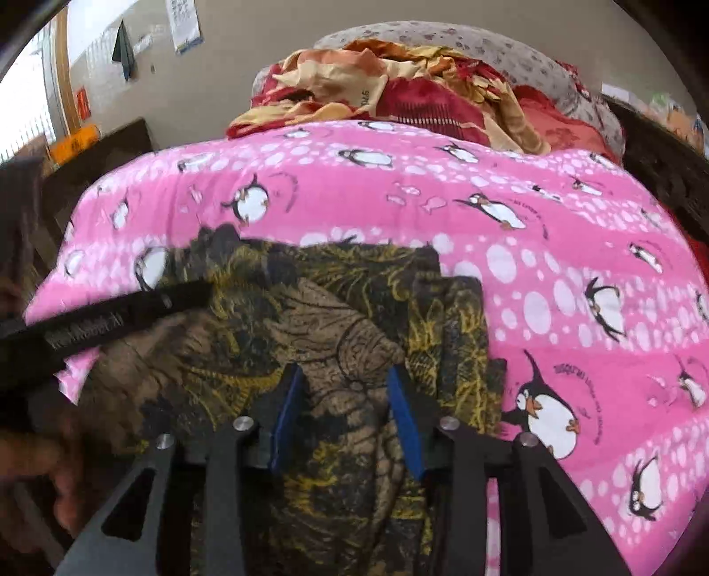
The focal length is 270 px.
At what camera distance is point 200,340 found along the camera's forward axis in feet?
0.430

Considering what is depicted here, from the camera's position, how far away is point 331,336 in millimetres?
130

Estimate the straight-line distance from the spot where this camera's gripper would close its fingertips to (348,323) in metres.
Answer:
0.026

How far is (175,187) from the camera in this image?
0.724 feet

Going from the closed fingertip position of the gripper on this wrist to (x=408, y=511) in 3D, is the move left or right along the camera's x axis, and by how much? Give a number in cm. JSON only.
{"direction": "right", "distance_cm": 2.5}

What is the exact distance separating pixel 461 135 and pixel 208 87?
124.9 cm

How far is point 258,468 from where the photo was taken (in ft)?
0.200

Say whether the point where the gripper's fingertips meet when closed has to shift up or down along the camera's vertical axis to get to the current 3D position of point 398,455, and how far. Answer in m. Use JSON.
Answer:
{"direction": "down", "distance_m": 0.026}

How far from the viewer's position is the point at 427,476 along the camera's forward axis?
0.062 metres

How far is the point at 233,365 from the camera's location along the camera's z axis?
12.6 cm

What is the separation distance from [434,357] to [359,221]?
0.101m

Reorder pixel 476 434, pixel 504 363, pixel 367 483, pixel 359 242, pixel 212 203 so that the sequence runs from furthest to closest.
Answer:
1. pixel 212 203
2. pixel 359 242
3. pixel 504 363
4. pixel 367 483
5. pixel 476 434

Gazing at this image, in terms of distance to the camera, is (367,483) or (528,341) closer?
(367,483)

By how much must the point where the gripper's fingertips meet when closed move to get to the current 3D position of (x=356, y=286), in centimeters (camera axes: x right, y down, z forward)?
(0.5, -4.5, 1.2)

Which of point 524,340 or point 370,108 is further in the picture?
point 370,108

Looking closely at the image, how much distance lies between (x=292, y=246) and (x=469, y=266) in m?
0.107

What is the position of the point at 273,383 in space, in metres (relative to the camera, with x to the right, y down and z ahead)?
(-0.033, 0.038, 0.120)

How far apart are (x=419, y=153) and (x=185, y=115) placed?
4.895ft

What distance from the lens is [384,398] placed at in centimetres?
11.1

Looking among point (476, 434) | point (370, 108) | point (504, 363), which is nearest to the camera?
point (476, 434)

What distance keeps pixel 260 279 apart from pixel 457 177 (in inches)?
7.26

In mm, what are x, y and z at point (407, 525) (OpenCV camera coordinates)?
(25, 89, 78)

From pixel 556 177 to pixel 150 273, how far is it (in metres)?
0.470

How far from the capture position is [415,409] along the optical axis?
0.280 ft

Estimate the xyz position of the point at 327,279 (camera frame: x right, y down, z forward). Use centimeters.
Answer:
(-0.9, -1.2, 14.4)

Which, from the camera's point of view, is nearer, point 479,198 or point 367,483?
point 367,483

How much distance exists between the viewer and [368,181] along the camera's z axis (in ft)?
0.631
